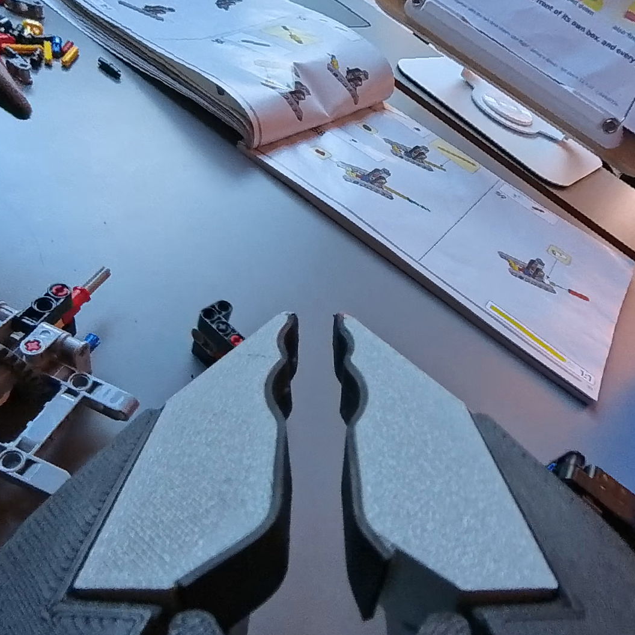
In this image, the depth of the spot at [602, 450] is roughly 25.5 centimeters.
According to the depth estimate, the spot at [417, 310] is 28.2 centimeters from the camera.
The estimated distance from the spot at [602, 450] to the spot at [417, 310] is 12.5 centimeters.
